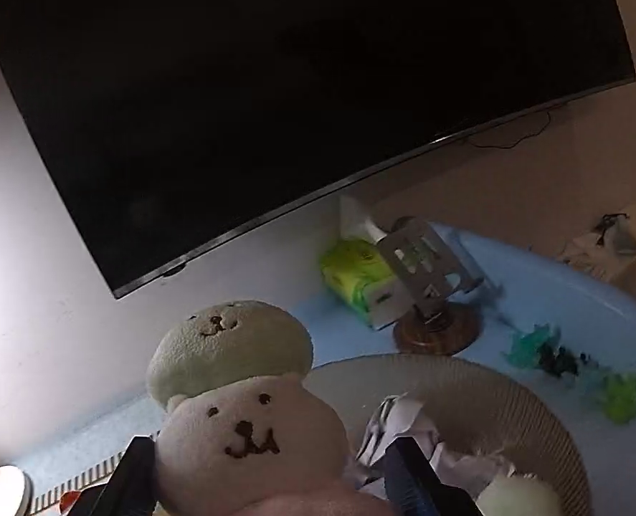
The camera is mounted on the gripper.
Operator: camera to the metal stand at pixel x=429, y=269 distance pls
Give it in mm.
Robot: 406 mm.
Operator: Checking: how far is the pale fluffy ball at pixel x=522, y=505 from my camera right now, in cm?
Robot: 18.3 cm.
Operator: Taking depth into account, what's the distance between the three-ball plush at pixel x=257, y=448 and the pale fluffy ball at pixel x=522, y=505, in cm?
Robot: 16.9 cm.
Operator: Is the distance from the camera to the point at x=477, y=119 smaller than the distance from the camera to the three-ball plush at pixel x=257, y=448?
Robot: No.
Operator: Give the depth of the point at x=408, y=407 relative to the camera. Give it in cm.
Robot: 26.7 cm.
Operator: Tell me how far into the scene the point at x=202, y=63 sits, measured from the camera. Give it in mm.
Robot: 359 mm.
